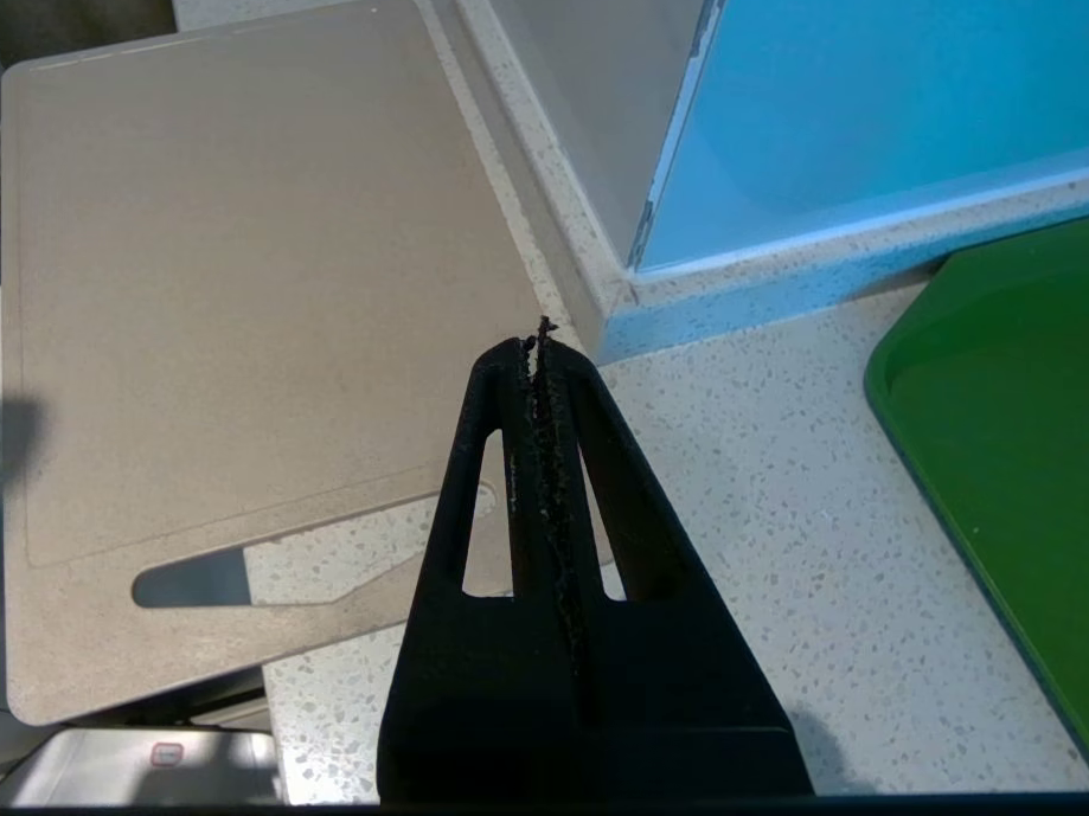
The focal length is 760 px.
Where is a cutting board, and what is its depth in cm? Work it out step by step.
Pixel: (269, 284)
Endpoints: (7, 397), (535, 301)
Size in pixels = √((535 − 7)² + (397 − 301)²) = 537 px
True size ≈ 24.6 cm
Depth = focal length × true size / size in pixels = 760 × 24.6 / 537 = 34.8 cm
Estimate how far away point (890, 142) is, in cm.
29.5
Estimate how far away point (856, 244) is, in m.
0.338
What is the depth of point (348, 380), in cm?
34.7
